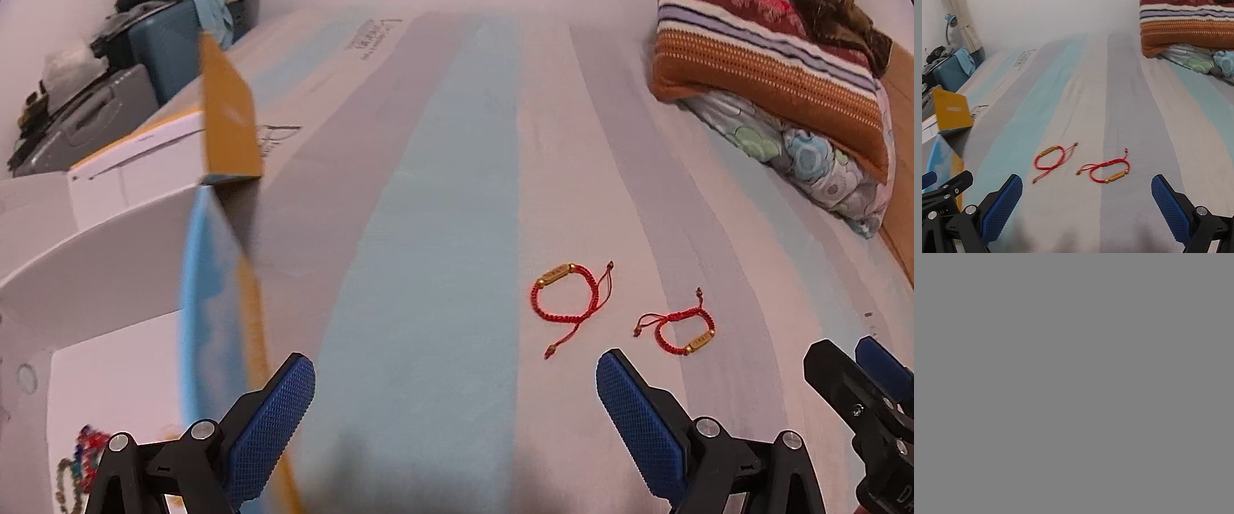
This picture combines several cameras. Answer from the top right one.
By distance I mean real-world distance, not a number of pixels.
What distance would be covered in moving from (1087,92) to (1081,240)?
425 millimetres

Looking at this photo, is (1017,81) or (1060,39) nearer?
(1017,81)

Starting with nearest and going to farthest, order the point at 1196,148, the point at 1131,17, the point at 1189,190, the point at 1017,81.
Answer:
the point at 1189,190
the point at 1196,148
the point at 1017,81
the point at 1131,17

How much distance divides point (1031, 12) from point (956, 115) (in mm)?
944

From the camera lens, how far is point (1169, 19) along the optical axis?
50.0 centimetres

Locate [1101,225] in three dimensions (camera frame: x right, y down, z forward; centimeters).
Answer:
(3.4, 15.2, 21.2)

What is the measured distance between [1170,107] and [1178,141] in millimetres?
131

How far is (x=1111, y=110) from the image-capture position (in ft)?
1.38

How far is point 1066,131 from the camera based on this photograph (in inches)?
15.09

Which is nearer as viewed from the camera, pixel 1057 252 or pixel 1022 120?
pixel 1057 252

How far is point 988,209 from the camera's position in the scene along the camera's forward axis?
6.9 cm

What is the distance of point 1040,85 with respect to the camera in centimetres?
61.3

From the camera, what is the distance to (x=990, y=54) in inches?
45.60

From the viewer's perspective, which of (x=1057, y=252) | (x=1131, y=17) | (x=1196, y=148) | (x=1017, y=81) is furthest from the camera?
(x=1131, y=17)

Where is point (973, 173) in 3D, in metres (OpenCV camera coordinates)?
(-0.269, 0.114, 0.332)

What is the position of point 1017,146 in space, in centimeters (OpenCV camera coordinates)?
(-15.0, 4.9, 37.5)

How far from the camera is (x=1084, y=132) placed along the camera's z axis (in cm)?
37.0

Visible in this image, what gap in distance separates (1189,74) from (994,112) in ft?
2.60

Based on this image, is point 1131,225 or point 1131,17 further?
point 1131,17

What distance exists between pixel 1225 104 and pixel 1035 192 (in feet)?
1.97

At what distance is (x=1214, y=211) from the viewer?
6.65 inches

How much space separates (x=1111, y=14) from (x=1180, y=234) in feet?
3.86

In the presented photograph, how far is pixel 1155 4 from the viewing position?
21.27 inches
